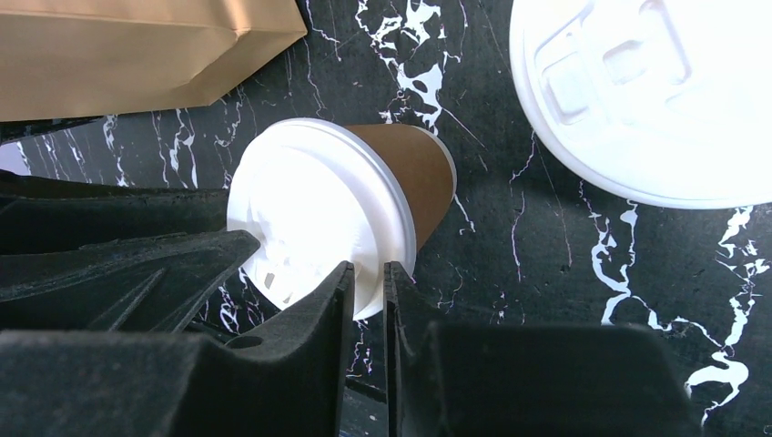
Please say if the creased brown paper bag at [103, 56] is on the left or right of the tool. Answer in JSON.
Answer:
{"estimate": "left"}
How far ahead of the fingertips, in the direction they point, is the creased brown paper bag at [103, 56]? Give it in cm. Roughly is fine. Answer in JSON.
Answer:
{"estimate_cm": 10}
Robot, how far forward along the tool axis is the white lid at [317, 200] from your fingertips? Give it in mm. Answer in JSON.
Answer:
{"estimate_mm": 20}
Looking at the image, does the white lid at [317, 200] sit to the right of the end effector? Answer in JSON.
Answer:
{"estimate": false}
